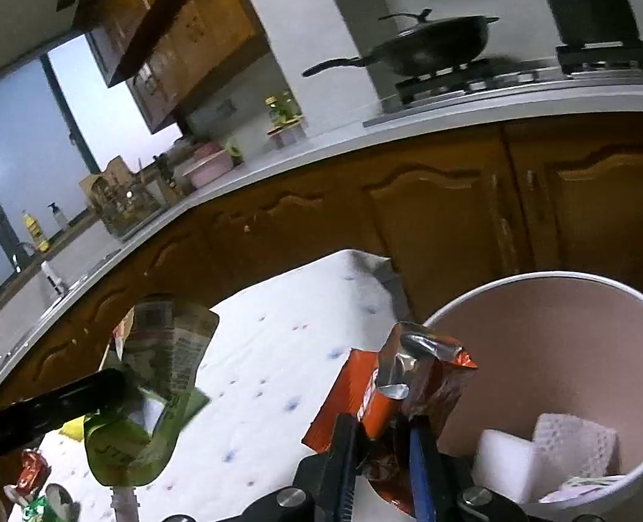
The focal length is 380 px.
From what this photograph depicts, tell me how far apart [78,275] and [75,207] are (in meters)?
0.400

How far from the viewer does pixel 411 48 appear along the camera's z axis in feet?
2.675

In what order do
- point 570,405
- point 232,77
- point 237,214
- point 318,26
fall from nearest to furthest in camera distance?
point 570,405
point 318,26
point 237,214
point 232,77

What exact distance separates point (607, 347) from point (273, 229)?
1097 mm

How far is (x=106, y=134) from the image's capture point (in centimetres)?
192.0

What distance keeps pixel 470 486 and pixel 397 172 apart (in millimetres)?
790

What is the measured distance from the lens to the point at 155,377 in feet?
0.571

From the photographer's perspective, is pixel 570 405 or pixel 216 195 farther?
pixel 216 195

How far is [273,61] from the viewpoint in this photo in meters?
1.540

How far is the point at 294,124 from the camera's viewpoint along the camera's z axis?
1.423 m

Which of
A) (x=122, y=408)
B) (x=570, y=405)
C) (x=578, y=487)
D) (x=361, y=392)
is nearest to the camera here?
(x=361, y=392)

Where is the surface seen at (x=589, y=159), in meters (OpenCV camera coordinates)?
(0.438, -0.195, 0.509)

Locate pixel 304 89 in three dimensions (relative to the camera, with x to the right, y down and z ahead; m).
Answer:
(-0.078, -0.604, 1.231)

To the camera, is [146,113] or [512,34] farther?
[146,113]

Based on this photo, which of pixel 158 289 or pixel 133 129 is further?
pixel 133 129

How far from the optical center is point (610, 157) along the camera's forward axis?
0.478m

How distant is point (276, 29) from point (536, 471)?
138.0 cm

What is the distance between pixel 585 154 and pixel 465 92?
338mm

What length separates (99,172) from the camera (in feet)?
6.297

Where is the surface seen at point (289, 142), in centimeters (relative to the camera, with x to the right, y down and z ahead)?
(-13.6, -47.9, 147.4)

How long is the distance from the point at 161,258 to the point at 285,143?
0.699m

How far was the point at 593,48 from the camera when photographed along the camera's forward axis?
0.569 metres

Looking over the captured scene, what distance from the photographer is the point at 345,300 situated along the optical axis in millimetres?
411
